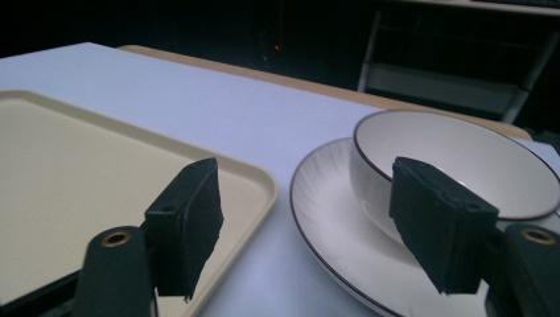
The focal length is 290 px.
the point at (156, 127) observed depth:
319 millimeters
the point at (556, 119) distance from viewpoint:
1477 millimeters
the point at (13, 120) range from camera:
309 millimeters
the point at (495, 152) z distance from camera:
196 millimeters
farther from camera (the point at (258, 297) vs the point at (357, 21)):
The point at (357, 21)
